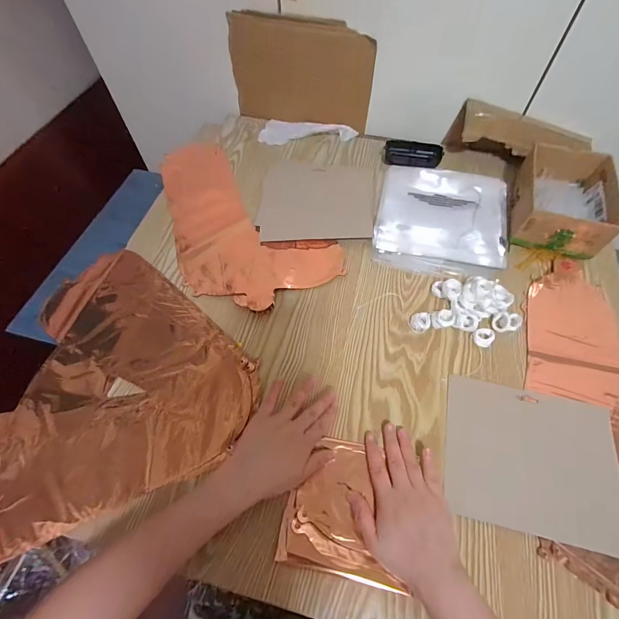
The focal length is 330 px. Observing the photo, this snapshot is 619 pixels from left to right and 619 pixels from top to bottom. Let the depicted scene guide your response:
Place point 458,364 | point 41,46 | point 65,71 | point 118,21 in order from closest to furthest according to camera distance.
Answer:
point 458,364, point 118,21, point 41,46, point 65,71

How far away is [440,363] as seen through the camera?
45.8 cm

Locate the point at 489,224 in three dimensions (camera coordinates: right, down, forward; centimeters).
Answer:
(30.0, -14.0, 56.5)

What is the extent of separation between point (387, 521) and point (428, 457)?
8.3 cm

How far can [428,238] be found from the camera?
0.569 metres

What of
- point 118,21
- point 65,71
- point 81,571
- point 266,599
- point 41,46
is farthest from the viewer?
point 65,71

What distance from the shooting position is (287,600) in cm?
32.1

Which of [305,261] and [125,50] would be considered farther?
[125,50]

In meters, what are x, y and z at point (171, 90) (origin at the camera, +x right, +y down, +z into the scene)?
(-0.414, -0.648, 1.012)

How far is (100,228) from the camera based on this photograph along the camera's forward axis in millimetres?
632

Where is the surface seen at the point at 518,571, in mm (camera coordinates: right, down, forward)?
(214, 270, 333)

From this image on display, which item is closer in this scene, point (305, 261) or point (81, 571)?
point (81, 571)

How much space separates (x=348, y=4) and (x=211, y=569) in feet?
2.774

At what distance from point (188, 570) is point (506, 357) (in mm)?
462

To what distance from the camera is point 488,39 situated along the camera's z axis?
0.594 metres

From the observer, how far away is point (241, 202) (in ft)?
2.129

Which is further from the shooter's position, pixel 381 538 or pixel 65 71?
pixel 65 71

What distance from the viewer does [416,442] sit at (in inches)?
15.71

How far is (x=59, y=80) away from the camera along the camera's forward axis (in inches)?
43.01

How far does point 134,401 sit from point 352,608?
343 mm

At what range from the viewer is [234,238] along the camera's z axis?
587 millimetres

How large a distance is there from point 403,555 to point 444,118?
0.753 metres

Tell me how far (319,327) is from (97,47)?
3.034 ft
